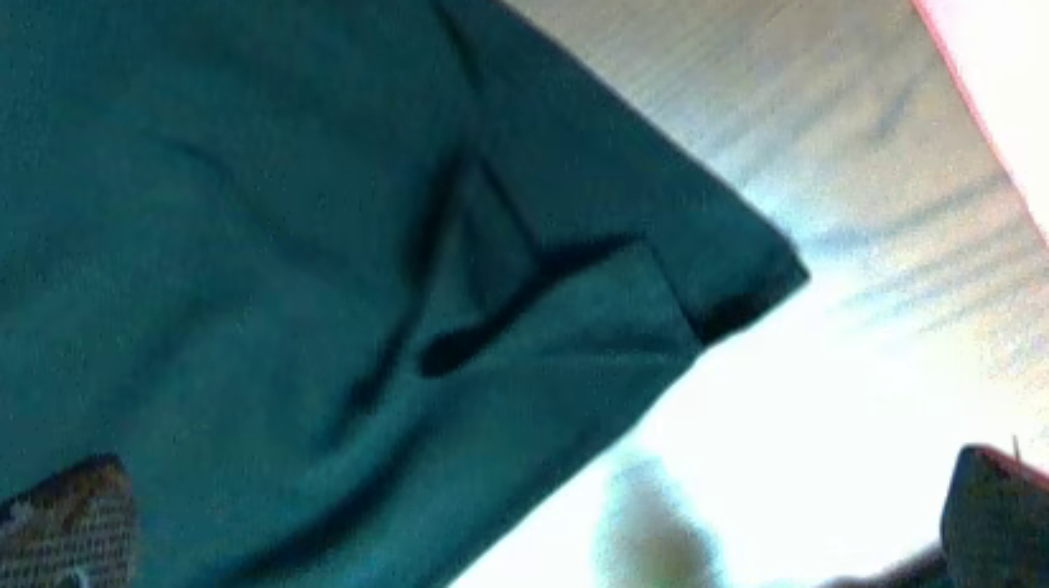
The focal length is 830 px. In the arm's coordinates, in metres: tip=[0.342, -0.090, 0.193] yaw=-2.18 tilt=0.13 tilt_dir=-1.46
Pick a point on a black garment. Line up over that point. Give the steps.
Black garment: pixel (197, 207)
Where the gripper would land: (476, 121)
Error right in the picture ≈ -0.099 m
Error up in the picture ≈ -0.030 m
Picture right, in the arm's axes = (cos(yaw), sin(yaw)) = (cos(-2.18), sin(-2.18)) = (-0.572, -0.820)
Picture up, in the arm's axes = (-sin(yaw), cos(yaw)) = (0.820, -0.572)
Move = error right × picture right + error up × picture up = -0.099 × (-0.572, -0.820) + (-0.030) × (0.820, -0.572) = (0.032, 0.098) m
Target = tip + move = (0.342, -0.090) + (0.032, 0.098) = (0.374, 0.008) m
Distance to move = √(0.032² + 0.098²) = 0.103 m
Lined up before the move (within 0.02 m)? 0.103 ≥ 0.02, so no
